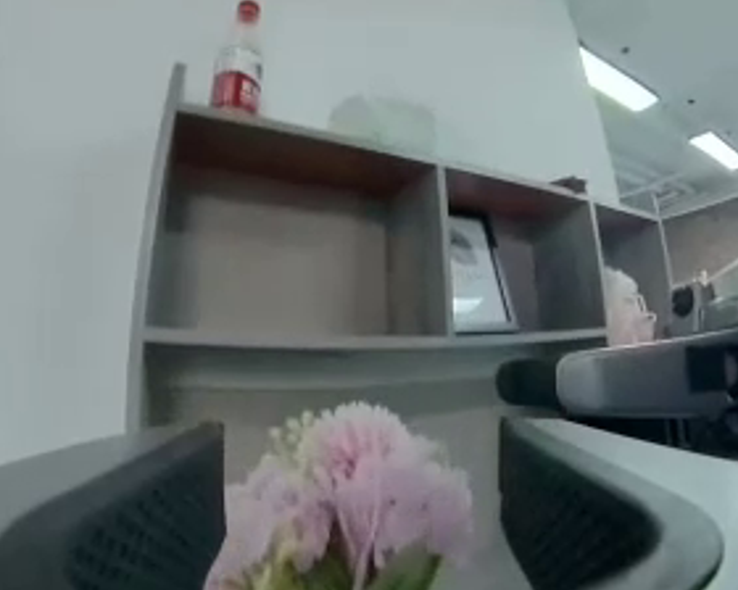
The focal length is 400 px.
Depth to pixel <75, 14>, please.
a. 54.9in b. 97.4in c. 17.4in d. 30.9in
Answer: c
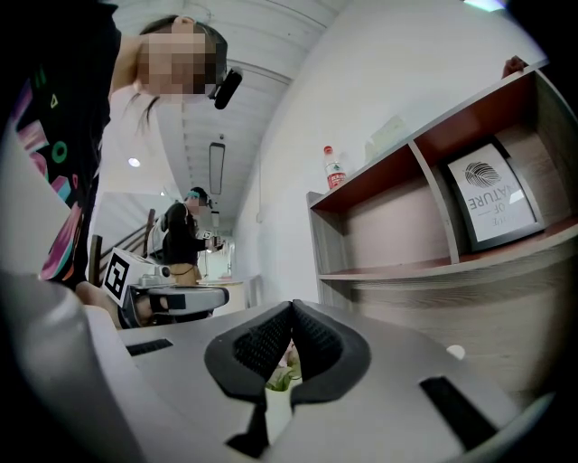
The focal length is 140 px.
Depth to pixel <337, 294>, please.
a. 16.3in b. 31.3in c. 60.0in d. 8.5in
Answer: a
